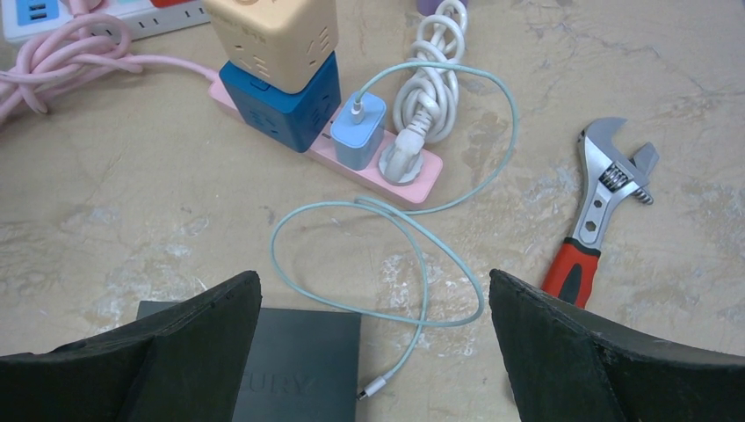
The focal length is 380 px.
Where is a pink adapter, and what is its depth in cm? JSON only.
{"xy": [409, 195], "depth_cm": 29.2}
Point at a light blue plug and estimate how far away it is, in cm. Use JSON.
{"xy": [358, 136], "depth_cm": 25.8}
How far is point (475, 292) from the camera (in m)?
0.299
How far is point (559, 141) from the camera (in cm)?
33.7
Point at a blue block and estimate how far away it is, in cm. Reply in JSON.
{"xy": [291, 116], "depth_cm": 24.9}
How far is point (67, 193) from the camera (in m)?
0.316
